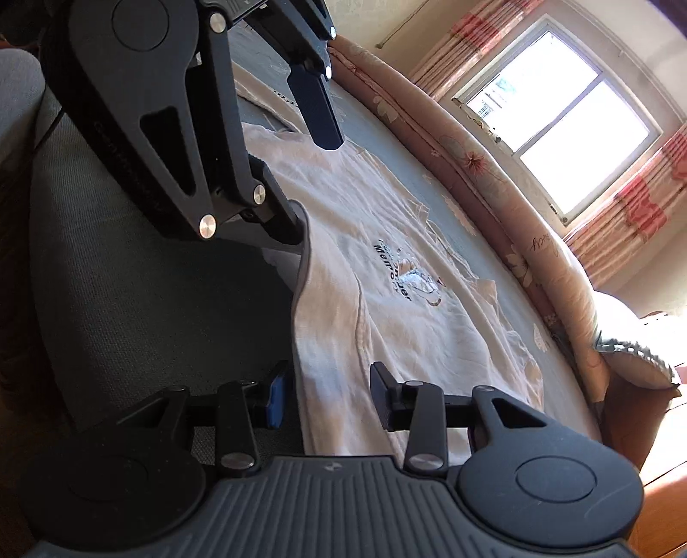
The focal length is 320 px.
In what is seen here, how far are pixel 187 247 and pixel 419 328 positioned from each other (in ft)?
0.66

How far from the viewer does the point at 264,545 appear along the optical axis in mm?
36

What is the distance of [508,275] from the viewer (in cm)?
82.6

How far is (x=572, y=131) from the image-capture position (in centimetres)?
180.6

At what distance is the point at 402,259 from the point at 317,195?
11.8 centimetres

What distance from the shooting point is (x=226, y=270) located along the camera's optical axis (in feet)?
0.60

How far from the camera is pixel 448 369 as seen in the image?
269 millimetres

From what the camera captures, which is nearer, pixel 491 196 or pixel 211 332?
pixel 211 332

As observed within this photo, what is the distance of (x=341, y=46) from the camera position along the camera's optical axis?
106.7 centimetres

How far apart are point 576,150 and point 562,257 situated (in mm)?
1925

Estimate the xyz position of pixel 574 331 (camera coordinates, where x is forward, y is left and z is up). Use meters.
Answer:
(0.807, -0.773, -0.115)

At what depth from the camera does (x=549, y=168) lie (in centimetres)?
202.3

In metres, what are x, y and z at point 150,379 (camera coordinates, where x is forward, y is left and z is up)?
(0.120, 0.079, -0.036)

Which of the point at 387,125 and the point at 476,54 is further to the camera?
the point at 476,54

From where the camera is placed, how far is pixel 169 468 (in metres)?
0.05

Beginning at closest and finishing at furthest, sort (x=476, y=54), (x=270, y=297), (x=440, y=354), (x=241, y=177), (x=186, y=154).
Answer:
1. (x=186, y=154)
2. (x=241, y=177)
3. (x=270, y=297)
4. (x=440, y=354)
5. (x=476, y=54)

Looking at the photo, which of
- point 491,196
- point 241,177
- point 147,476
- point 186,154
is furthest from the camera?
point 491,196

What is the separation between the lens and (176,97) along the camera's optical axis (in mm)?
64

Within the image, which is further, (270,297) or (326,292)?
(270,297)

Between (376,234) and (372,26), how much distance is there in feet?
8.27

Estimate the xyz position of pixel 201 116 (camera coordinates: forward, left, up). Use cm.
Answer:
(8.2, 4.1, 5.5)

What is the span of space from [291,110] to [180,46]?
39.0 centimetres

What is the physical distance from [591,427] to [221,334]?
1024 millimetres
